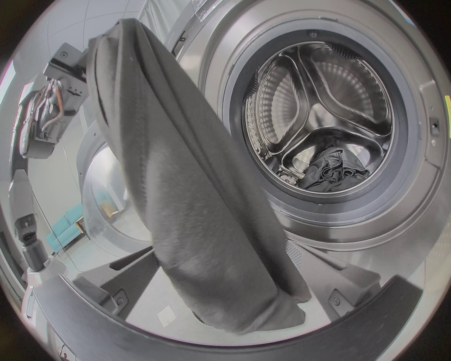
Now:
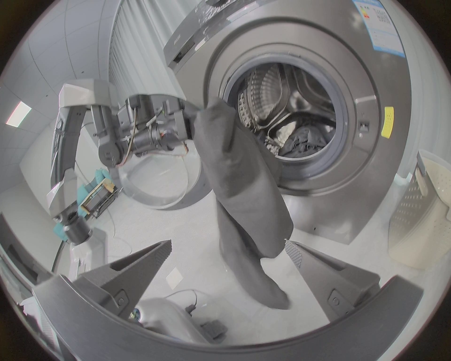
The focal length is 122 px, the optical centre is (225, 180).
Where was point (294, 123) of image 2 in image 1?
[313, 147]
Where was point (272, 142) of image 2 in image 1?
[288, 171]
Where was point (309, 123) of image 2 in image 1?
[334, 144]
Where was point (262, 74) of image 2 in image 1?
[273, 88]
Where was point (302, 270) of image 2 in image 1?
on the gripper
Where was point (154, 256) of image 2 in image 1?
on the gripper
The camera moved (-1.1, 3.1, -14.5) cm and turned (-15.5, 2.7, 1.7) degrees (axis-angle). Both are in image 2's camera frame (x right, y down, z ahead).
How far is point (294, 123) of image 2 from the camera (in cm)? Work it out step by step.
Same point in image 1: (313, 147)
Lens distortion: too large to triangulate
Depth: about 47.8 cm
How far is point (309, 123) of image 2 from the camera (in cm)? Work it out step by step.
Same point in image 1: (334, 144)
Lens distortion: too large to triangulate
Depth: about 43.1 cm
